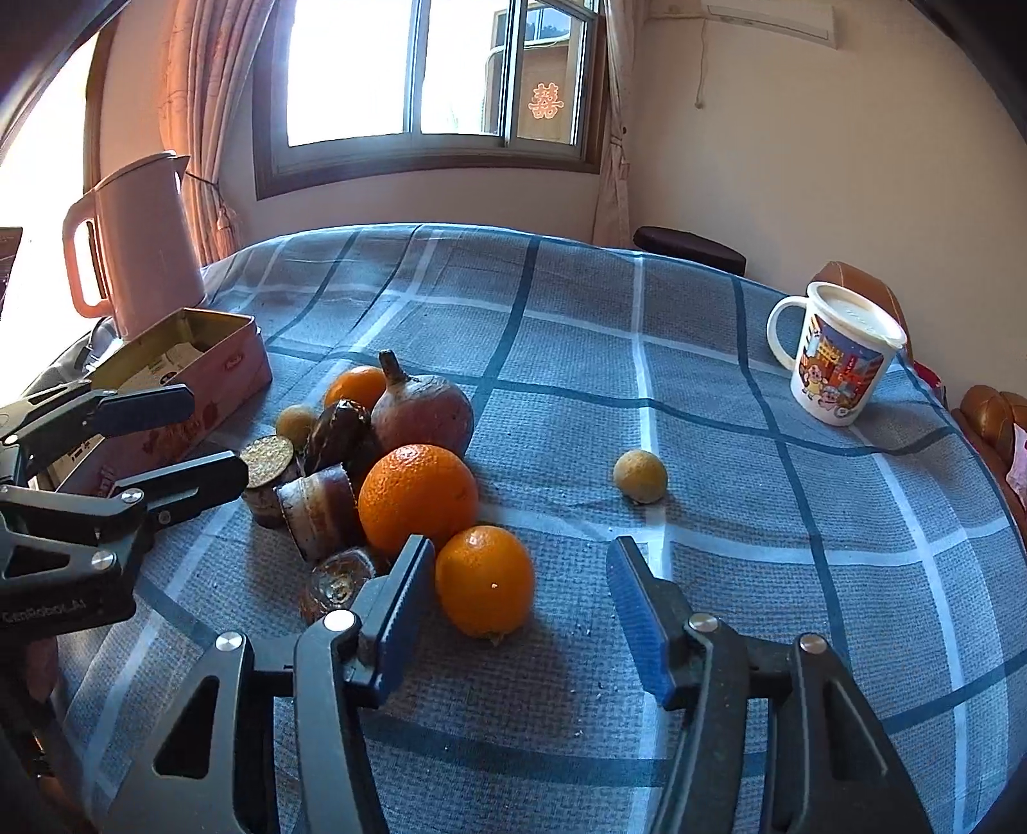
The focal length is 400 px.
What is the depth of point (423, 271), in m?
0.349
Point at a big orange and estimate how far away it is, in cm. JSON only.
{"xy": [422, 491], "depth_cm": 13.3}
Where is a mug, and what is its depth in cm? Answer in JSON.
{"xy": [850, 342], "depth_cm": 20.4}
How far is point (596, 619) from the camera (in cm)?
13.8
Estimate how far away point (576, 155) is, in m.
1.747
